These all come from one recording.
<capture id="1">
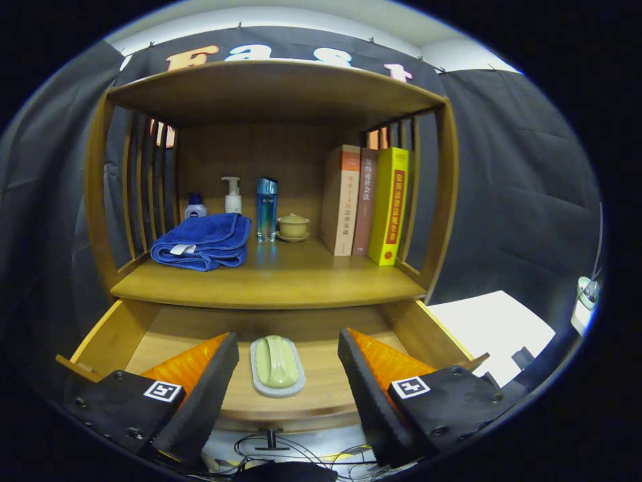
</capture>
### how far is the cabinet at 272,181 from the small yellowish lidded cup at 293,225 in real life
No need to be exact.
136 mm

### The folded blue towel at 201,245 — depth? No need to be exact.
357 mm

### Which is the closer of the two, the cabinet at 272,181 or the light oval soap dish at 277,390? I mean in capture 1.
The light oval soap dish

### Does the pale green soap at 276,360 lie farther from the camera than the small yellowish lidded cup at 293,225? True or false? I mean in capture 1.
False

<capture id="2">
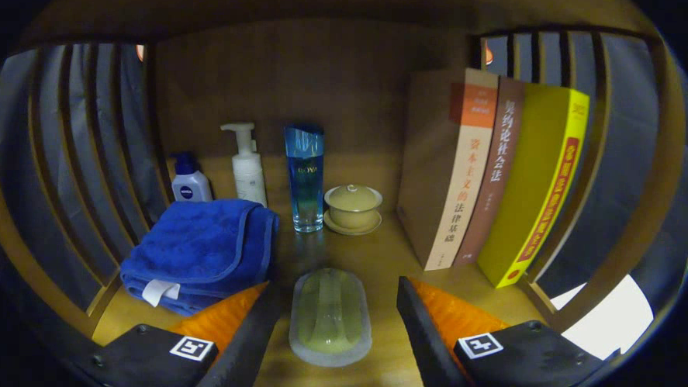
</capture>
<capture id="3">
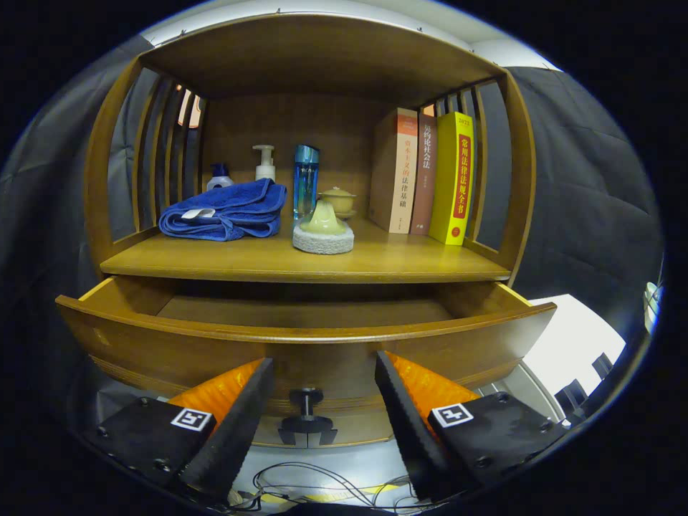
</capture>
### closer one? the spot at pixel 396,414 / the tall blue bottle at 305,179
The spot at pixel 396,414

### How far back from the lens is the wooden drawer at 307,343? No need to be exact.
127 mm

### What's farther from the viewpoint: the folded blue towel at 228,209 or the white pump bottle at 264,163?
The white pump bottle

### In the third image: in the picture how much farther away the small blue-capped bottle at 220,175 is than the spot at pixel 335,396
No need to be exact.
297 mm

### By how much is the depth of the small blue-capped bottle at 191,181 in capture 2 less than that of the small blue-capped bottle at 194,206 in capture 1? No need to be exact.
156 mm

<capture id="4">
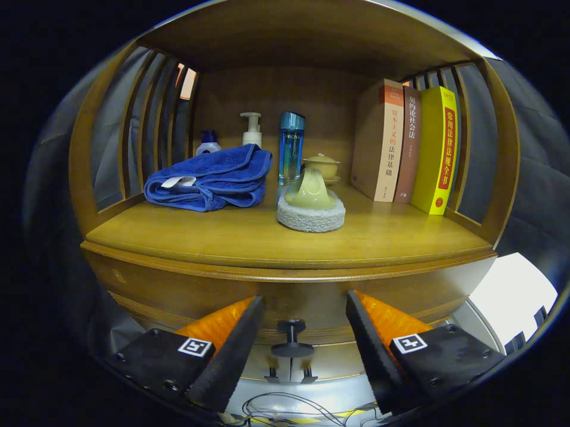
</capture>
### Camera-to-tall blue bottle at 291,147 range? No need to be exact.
394 mm

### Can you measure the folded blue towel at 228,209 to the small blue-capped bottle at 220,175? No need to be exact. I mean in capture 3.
222 mm

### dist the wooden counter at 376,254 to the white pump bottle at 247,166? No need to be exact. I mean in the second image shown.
233 mm

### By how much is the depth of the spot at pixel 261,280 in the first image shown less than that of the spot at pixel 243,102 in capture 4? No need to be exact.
62 mm

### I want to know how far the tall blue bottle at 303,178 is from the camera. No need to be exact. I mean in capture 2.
342 mm

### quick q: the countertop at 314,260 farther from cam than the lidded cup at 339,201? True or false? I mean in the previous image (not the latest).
False

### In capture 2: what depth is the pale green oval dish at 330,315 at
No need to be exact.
191 mm

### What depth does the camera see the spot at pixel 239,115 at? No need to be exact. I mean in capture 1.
428 mm

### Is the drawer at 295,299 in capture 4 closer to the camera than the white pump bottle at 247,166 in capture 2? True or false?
True

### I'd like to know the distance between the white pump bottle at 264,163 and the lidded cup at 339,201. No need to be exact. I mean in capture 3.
196 mm

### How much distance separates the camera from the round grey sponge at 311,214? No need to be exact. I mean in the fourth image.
187 mm

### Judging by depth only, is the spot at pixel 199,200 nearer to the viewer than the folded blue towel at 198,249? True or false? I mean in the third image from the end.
False

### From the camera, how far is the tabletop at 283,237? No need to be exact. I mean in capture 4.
181 mm

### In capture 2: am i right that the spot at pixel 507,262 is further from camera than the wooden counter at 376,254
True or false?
False

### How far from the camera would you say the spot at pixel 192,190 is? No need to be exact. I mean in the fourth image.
232 mm

